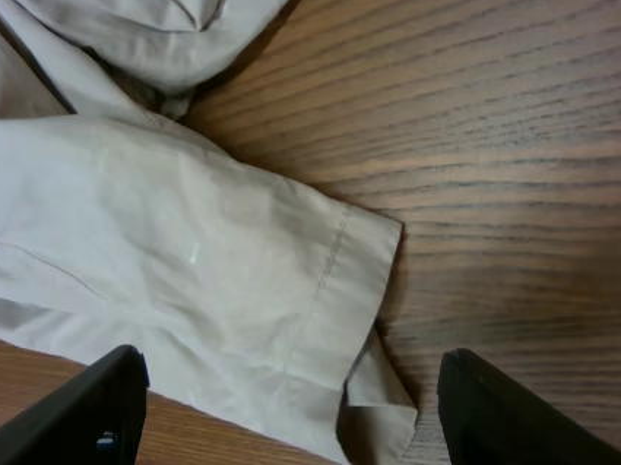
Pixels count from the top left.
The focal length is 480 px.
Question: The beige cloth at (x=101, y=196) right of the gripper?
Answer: No

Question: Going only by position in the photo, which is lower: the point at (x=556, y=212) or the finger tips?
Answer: In the photo, the finger tips appear lower than the point at (x=556, y=212).

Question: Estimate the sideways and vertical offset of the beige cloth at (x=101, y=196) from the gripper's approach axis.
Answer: The alignment correction needed for the beige cloth at (x=101, y=196) in the tool frame is 90 mm left and 20 mm down.

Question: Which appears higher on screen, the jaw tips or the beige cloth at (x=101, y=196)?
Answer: The beige cloth at (x=101, y=196) is higher in the picture.

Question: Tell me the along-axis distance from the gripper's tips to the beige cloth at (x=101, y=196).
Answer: Along where the gripper points, the separation between its tips and the beige cloth at (x=101, y=196) is 132 mm.

